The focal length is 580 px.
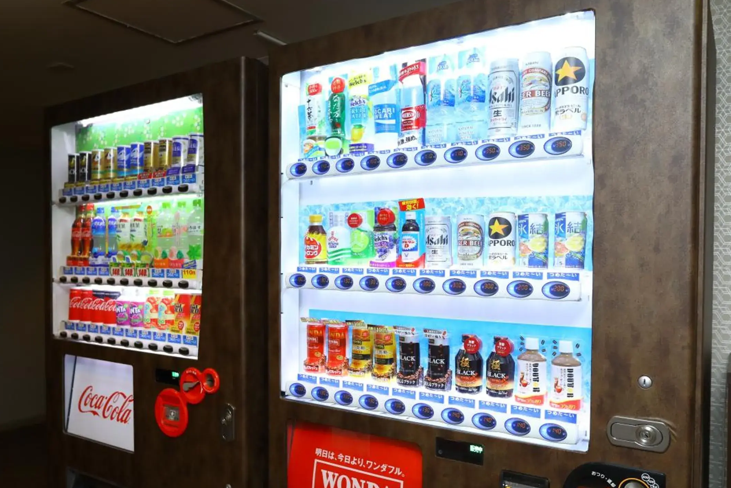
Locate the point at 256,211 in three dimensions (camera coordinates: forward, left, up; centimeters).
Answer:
(201, 38, 11)

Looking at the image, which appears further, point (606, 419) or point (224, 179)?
point (224, 179)

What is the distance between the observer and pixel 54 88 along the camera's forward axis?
4032 millimetres

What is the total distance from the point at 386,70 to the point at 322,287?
69 centimetres

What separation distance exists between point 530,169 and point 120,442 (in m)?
1.89

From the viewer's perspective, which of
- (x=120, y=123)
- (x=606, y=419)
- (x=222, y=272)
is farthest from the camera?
(x=120, y=123)

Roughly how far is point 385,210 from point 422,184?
0.14 m

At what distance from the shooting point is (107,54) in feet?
11.1

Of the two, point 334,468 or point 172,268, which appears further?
point 172,268

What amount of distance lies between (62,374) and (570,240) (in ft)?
7.41

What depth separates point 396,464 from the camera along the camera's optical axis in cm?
166

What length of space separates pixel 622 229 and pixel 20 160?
610 centimetres

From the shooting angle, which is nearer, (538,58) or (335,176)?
(538,58)

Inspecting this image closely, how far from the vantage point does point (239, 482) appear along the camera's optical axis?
1.93 m

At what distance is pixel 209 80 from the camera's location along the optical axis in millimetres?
2062

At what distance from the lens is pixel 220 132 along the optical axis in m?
2.02

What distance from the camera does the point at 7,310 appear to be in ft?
18.7

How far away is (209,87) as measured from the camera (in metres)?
2.06

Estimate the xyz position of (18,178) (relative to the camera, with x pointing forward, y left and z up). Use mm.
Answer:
(5816, 3450, 649)

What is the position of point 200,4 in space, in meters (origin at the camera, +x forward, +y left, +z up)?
(2.74, 0.76, 1.10)

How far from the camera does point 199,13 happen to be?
284cm

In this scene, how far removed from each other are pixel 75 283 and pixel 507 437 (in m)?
2.03

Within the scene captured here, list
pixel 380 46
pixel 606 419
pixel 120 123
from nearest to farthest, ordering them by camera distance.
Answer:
pixel 606 419
pixel 380 46
pixel 120 123
